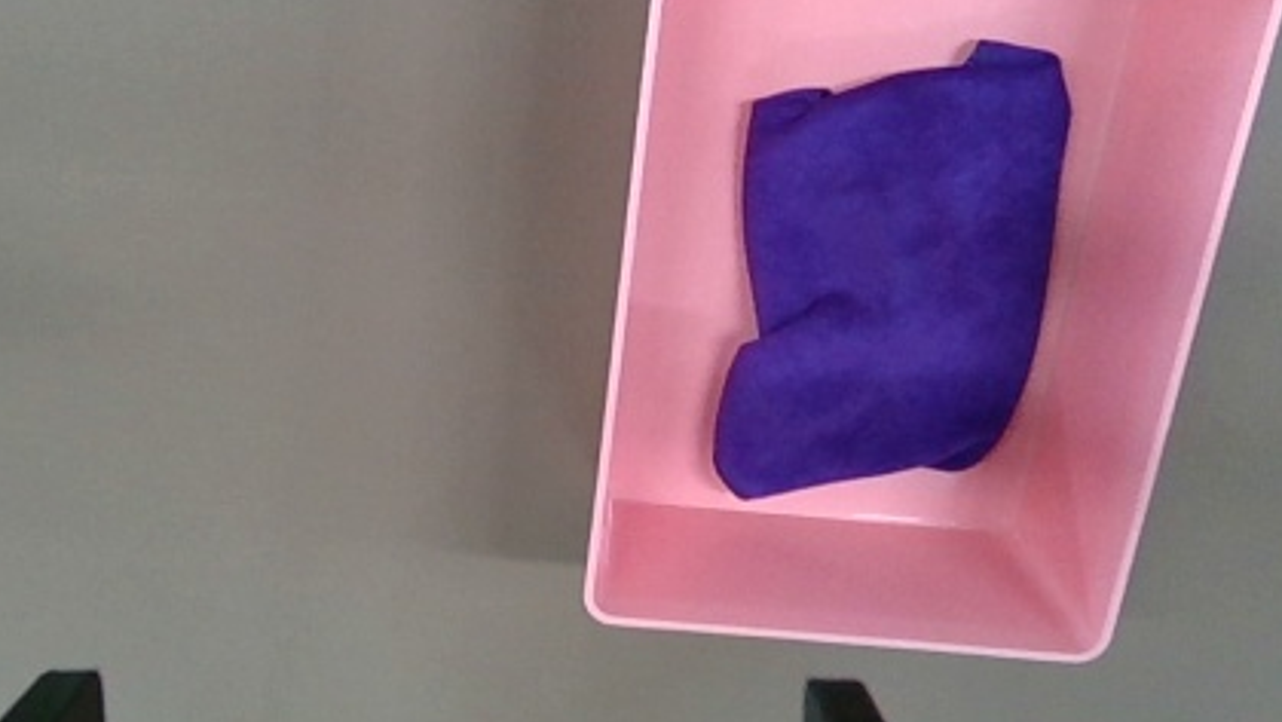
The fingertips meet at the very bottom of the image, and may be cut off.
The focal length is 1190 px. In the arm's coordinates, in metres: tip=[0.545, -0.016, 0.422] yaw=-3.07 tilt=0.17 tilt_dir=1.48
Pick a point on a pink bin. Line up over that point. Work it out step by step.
Pink bin: pixel (876, 591)
Going straight down, the gripper lands at: (537, 154)
Gap right in the image ~ 0.162 m
Gap up in the image ~ -0.203 m
Image right, in the arm's axes = (cos(yaw), sin(yaw)) = (cos(-3.07), sin(-3.07)) = (-0.997, -0.072)
Image up, in the arm's axes = (-sin(yaw), cos(yaw)) = (0.072, -0.997)
Move = gap right * image right + gap up * image up = 0.162 * (-0.997, -0.072) + (-0.203) * (0.072, -0.997) = (-0.176, 0.191) m
Target = tip + move = (0.545, -0.016) + (-0.176, 0.191) = (0.369, 0.175) m
Distance to move = sqrt((-0.176)**2 + 0.191**2) = 0.260 m
Lined up to begin with (within 0.02 m)? 0.260 >= 0.02, so no
